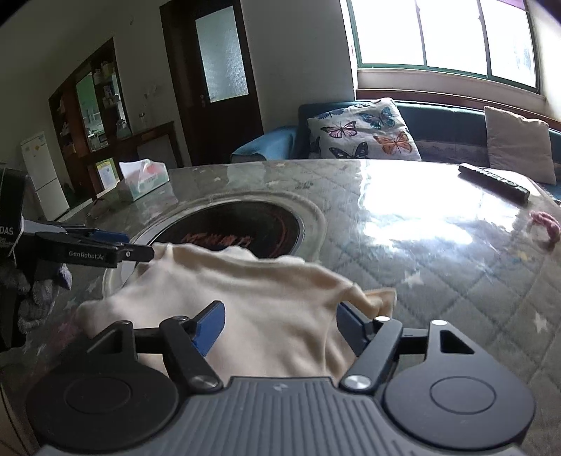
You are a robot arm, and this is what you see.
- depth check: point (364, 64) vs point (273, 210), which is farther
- point (364, 64)
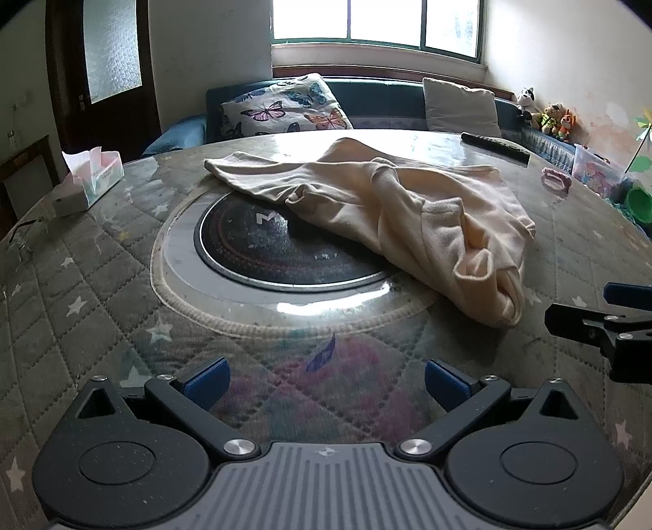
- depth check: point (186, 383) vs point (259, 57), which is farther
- point (259, 57)
